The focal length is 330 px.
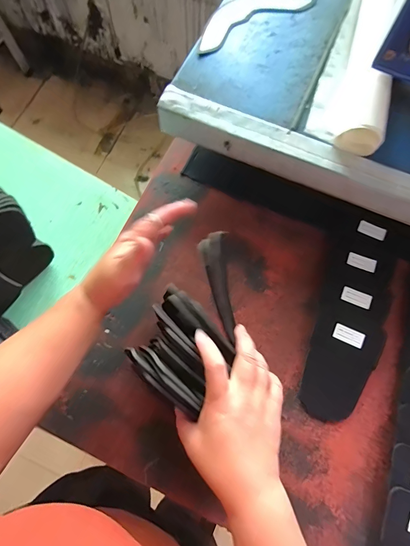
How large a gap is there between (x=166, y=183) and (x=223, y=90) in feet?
0.55

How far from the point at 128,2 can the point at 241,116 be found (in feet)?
3.79

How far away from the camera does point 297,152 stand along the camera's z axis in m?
0.42

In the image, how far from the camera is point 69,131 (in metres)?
1.56

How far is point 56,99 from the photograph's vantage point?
1487 millimetres

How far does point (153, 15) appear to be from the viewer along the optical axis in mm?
1216

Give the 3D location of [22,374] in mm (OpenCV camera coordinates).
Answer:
(-194, 108, 349)

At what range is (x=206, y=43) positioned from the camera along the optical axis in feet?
1.53

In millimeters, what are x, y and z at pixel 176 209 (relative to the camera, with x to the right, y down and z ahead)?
(-34, -76, 394)

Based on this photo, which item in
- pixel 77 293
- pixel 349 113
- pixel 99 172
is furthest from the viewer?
pixel 99 172

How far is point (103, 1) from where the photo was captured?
1.24 metres

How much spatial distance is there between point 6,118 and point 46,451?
1548 mm

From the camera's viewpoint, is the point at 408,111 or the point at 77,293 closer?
the point at 77,293

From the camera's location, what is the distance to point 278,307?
0.49 metres

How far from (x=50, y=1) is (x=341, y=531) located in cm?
185.6

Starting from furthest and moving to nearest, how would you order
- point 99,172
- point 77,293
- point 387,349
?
point 99,172 → point 387,349 → point 77,293

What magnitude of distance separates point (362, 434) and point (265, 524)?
0.23 metres

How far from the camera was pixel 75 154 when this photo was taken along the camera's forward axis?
5.035 feet

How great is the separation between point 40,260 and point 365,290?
518 millimetres

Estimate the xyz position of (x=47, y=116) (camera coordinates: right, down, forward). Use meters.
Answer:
(-0.743, -0.741, 1.520)

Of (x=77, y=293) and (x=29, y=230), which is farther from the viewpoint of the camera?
(x=29, y=230)

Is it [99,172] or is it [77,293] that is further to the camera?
[99,172]

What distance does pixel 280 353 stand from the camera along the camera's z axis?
46.9 cm
